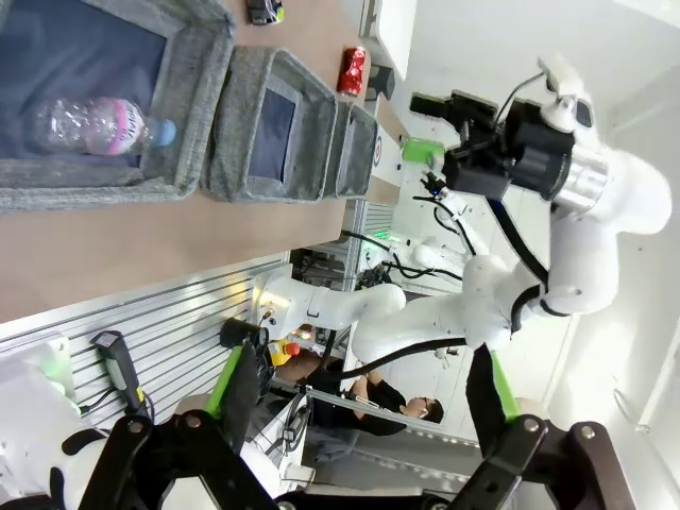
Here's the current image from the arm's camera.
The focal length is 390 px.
is the red can seen at 351,71 behind the pink label seen at 128,126 depth-wise Answer: yes
Distance of pixel 328,269 from the lens? Answer: 233.3 centimeters
I need to know: is pixel 187,40 over 84 centimeters from the camera? Answer: no
I need the actual distance from the red can seen at 351,71 to the pink label seen at 128,126, not the on-screen one. Answer: 71.7 centimeters
What's the camera depth reading for pixel 594,486? Answer: 6.9 centimeters
